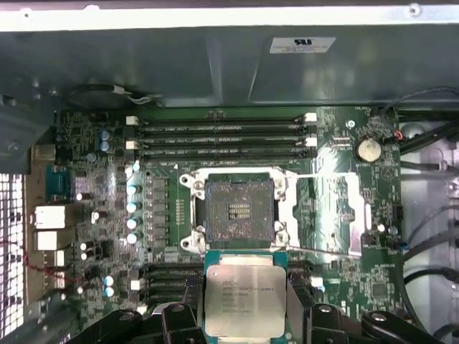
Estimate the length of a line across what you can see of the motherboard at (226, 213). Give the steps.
Actual size ≈ 27.8 cm
Edge pixels: (82, 218), (401, 209)
Size in the image = √((401 - 82)² + (218 - 209)²) = 319 px
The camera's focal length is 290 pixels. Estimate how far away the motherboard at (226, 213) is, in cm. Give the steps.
Depth = focal length × actual size / size in the image = 290 × 27.8 / 319 = 25.3 cm
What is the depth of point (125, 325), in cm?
9.8
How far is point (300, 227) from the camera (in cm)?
24.8
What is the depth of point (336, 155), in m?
0.250
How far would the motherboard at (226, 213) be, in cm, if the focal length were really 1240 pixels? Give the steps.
Depth = focal length × actual size / size in the image = 1240 × 27.8 / 319 = 108.1 cm
